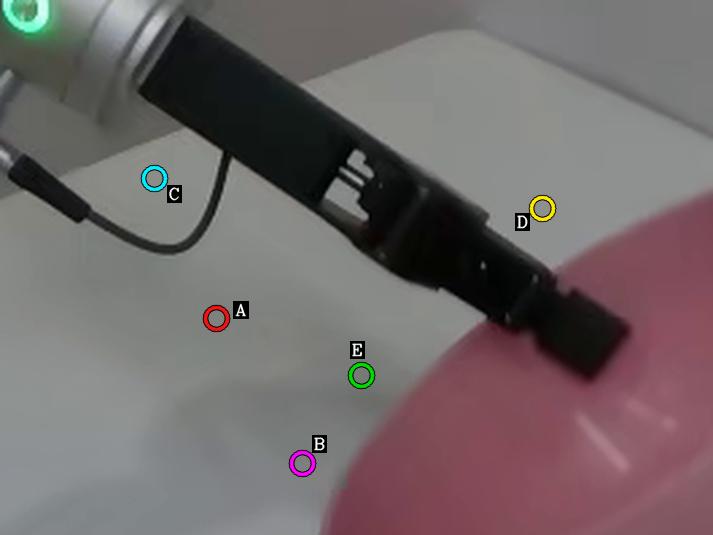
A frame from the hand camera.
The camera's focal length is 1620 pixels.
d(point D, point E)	0.141 m
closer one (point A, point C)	Point A
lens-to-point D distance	0.739 m
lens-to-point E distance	0.646 m
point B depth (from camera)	0.601 m
